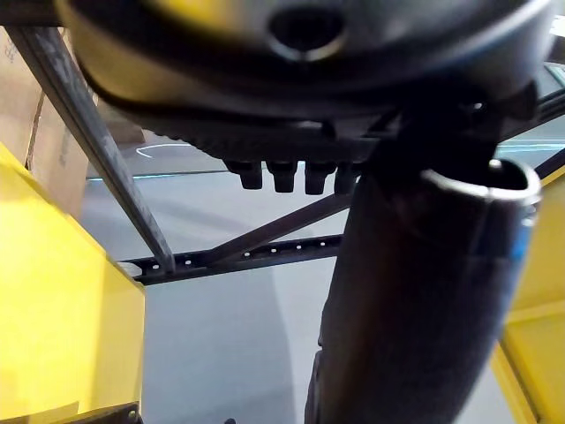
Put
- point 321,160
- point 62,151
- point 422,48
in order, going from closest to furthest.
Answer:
point 422,48
point 321,160
point 62,151

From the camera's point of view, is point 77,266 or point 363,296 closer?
point 363,296

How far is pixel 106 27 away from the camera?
0.04 metres

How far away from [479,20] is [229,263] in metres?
0.56

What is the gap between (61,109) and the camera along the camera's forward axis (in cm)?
17.2

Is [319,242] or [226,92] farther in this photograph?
[319,242]

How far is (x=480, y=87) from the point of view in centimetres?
4.8

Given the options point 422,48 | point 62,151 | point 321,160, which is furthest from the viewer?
point 62,151

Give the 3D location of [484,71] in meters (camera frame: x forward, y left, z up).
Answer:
(0.046, -0.034, 0.027)

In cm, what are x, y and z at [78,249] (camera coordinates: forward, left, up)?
(27.2, 22.5, -2.5)

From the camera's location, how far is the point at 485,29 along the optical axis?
4.1 cm

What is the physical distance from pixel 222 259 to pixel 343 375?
497 mm

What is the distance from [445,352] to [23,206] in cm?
27.9

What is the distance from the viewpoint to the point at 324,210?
0.43m

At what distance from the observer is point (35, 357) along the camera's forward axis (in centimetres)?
19.3

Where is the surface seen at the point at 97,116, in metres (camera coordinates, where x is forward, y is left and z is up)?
(0.201, 0.151, 0.084)

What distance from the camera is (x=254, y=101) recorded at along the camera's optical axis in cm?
4.9

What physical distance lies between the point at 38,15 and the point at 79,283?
0.24m

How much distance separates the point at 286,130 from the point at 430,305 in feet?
0.15

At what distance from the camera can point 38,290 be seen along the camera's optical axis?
0.674ft

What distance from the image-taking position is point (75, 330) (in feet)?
0.83

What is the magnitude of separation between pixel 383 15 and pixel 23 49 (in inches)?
7.89

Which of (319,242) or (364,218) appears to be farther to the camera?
(319,242)
